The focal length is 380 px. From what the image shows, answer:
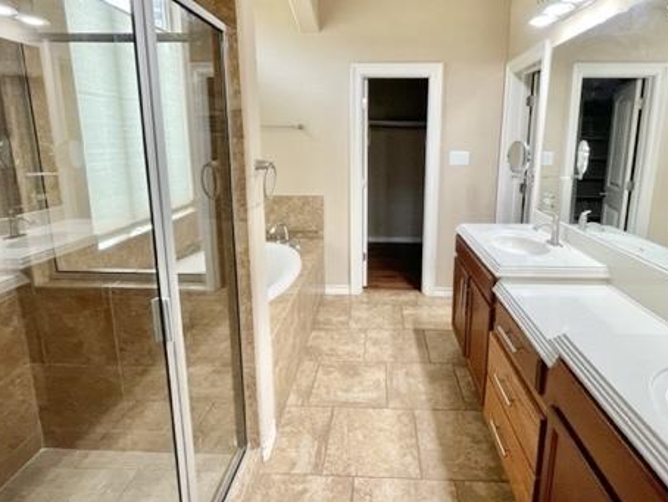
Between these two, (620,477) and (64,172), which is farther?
(64,172)

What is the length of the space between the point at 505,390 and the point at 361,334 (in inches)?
58.4

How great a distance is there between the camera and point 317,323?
125 inches

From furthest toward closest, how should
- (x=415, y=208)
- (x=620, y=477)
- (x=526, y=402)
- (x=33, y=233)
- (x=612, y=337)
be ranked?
(x=415, y=208) → (x=33, y=233) → (x=526, y=402) → (x=612, y=337) → (x=620, y=477)

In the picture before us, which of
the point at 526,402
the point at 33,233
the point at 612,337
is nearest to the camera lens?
the point at 612,337

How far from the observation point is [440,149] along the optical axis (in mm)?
3157

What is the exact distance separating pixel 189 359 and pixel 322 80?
2.47m

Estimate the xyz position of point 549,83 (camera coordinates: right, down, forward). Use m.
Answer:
(1.33, -1.04, 2.13)

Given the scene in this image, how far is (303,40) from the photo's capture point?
3059 millimetres

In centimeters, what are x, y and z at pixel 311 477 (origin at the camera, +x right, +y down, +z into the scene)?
(-9, 99, 183)

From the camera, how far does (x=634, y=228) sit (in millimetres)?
1528

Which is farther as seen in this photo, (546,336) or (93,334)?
(93,334)

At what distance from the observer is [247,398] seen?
1.86m

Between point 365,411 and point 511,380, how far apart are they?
939 mm

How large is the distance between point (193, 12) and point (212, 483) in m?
1.80

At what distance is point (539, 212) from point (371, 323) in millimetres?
1531

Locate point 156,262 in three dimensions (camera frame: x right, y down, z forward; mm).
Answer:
(-557, 27, 1293)

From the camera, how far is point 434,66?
2963 mm

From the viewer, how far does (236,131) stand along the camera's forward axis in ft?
5.07

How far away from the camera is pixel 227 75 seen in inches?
58.8

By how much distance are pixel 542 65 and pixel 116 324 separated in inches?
111

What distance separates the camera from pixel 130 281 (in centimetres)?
184

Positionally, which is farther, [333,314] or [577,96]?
[333,314]
